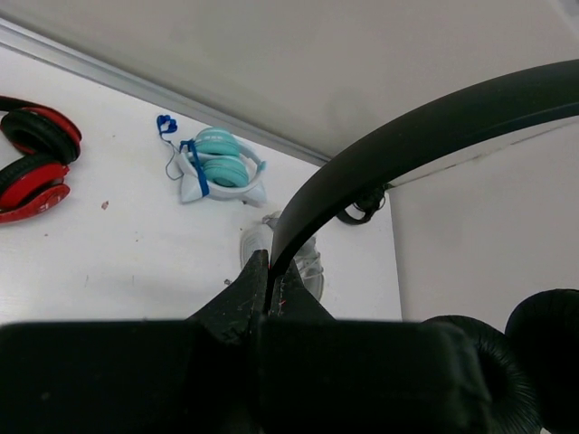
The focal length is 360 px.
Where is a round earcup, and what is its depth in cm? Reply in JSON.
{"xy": [541, 330], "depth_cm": 16.7}
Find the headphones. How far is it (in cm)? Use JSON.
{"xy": [33, 185], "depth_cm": 41.9}
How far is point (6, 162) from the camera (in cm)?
47.0
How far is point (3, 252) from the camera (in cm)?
44.9
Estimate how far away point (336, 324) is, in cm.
3.5
